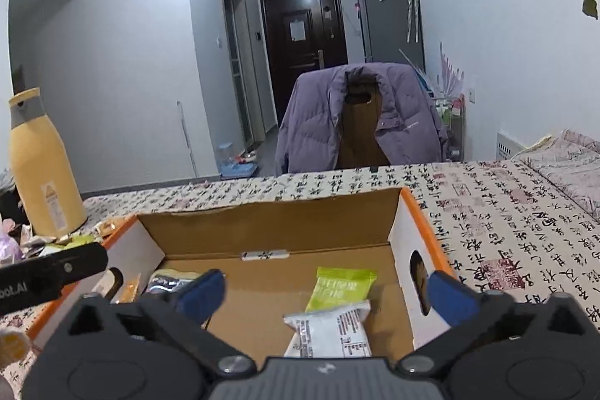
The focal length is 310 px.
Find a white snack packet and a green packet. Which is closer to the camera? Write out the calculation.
White snack packet: at (331, 328), depth ≈ 19.1 cm
Green packet: at (341, 286), depth ≈ 26.3 cm
Comparison: 19.1 < 26.3
Closer: white snack packet
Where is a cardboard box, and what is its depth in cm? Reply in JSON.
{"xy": [268, 223], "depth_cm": 34.1}
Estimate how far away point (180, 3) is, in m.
2.105
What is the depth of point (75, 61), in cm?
227.6
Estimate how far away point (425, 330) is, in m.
0.204
